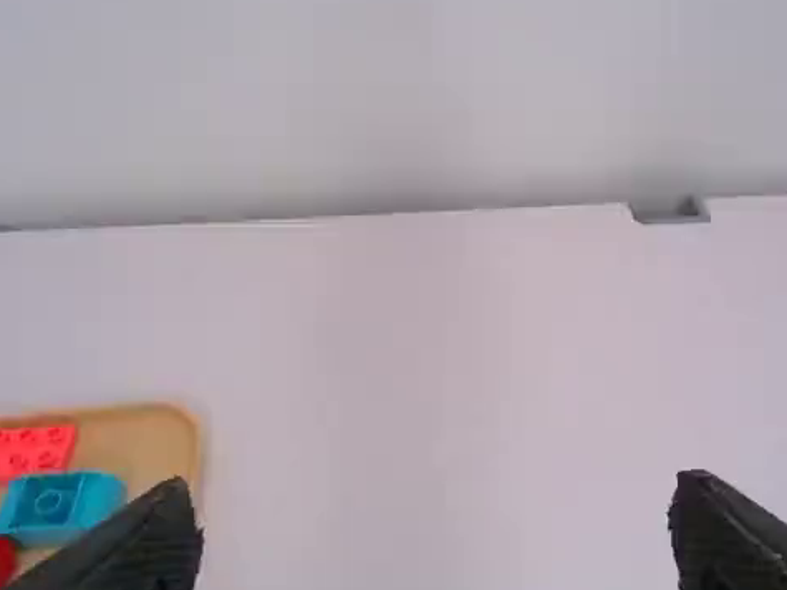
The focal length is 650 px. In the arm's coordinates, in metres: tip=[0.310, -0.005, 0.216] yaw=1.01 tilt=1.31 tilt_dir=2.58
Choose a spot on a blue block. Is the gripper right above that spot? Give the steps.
Blue block: at (45, 509)
Where the gripper would land: below the picture
Offset right in the picture ≈ -0.204 m
Offset up in the picture ≈ 0.124 m
Picture right, in the arm's axes = (cos(yaw), sin(yaw)) = (cos(1.01), sin(1.01)) = (0.532, 0.847)
Picture up, in the arm's axes = (-sin(yaw), cos(yaw)) = (-0.847, 0.532)
Move = offset right × picture right + offset up × picture up = -0.204 × (0.532, 0.847) + 0.124 × (-0.847, 0.532) = (-0.214, -0.107) m
Goal = tip + move = (0.310, -0.005) + (-0.214, -0.107) = (0.096, -0.112) m
Length of the move = √((-0.214)² + (-0.107)²) = 0.239 m
Lined up (within 0.02 m)? 0.239 ≥ 0.02, so no
